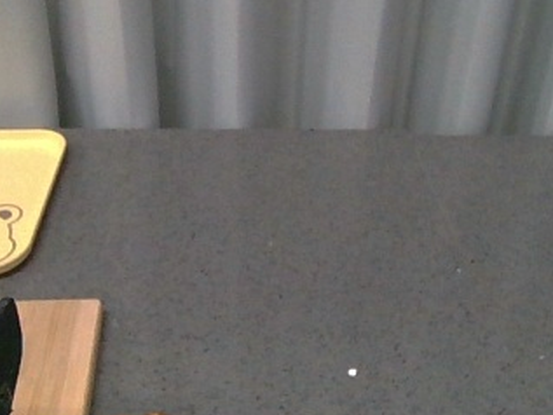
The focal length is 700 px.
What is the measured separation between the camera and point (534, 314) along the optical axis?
527mm

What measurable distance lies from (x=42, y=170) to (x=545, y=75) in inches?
21.44

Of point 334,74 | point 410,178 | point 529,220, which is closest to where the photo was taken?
point 529,220

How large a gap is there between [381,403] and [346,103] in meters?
0.397

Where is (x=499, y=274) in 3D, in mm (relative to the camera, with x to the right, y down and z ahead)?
(176, 52, 563)

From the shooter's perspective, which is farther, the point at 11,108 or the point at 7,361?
the point at 11,108

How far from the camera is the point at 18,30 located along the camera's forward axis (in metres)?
0.674

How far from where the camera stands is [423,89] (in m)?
0.794

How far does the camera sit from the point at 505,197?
659mm

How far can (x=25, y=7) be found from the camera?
0.669 meters

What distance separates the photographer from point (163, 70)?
0.752m

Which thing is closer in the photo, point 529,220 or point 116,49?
point 529,220

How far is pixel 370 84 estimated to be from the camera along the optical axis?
745 millimetres

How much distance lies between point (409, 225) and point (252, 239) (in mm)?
139

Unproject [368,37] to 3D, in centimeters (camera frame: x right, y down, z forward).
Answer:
(9.6, -17.7, 71.9)

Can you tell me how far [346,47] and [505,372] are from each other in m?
0.385

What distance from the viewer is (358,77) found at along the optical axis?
2.447 ft

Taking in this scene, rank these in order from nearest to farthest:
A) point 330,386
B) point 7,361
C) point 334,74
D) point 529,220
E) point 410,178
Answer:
point 7,361, point 330,386, point 529,220, point 410,178, point 334,74

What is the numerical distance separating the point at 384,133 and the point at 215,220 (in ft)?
0.811

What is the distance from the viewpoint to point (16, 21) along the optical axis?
669mm

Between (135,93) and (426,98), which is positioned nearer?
(135,93)

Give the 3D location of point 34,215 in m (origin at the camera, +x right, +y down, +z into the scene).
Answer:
(-0.213, 0.007, 0.599)

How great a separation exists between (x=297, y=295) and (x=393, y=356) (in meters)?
0.087
